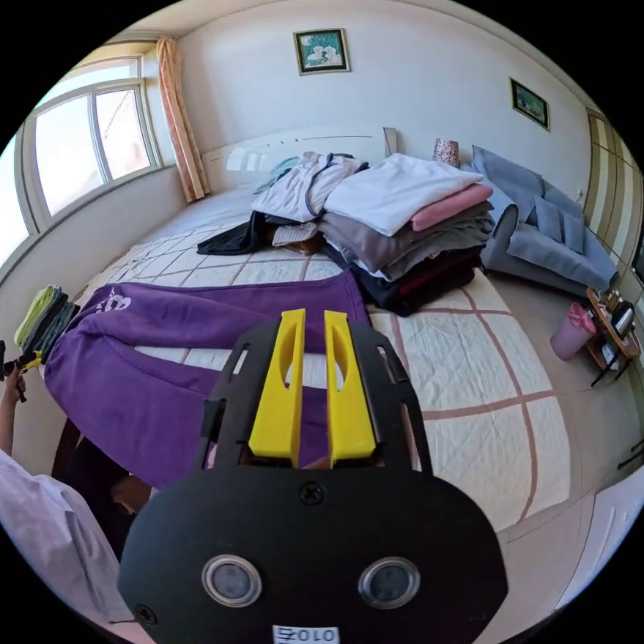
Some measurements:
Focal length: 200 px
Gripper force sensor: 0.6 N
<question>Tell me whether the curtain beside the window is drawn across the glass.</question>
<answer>No, it isn't.</answer>
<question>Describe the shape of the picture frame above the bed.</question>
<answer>The picture frame is rectangular.</answer>
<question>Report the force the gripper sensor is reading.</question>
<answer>0.6 N</answer>
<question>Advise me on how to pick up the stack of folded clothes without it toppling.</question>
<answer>Support it from underneath and keep it level.</answer>
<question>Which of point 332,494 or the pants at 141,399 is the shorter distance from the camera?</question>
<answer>Point 332,494</answer>
